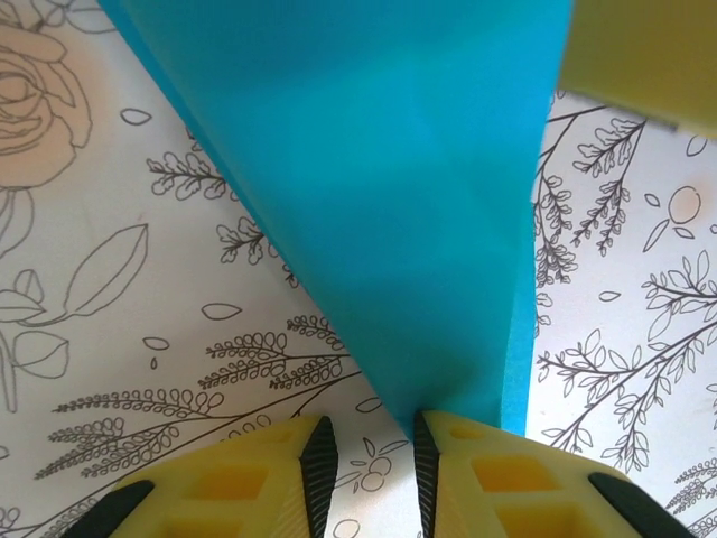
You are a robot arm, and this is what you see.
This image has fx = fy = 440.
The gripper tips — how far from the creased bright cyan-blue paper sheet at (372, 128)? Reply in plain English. The straight-line distance between the gripper tips and the creased bright cyan-blue paper sheet is 6.2 centimeters.
